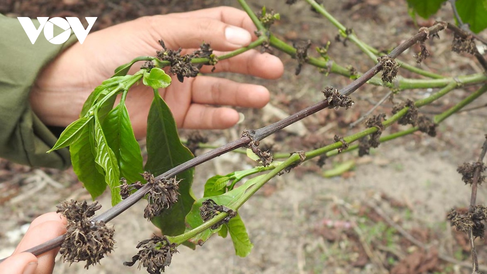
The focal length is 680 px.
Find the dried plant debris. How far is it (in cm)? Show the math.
Position in the image: (85, 233)
Edge pixels: (73, 200), (93, 264)
Size in pixels = sqrt((93 - 73)^2 + (264 - 200)^2) = 67 px
Physical size ≈ 4.2 cm
Distance from the camera = focal length * physical size / size in pixels = 680 * 4.2 / 67 = 42.6 cm
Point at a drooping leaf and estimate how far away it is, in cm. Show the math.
Position in the image: (166, 160)
Edge pixels: (156, 90), (179, 233)
Size in pixels = sqrt((179 - 156)^2 + (233 - 90)^2) = 145 px
Physical size ≈ 11.5 cm
Distance from the camera = focal length * physical size / size in pixels = 680 * 11.5 / 145 = 53.9 cm
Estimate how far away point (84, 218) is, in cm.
42.5
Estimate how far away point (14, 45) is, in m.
0.668
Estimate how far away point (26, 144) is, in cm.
68.9
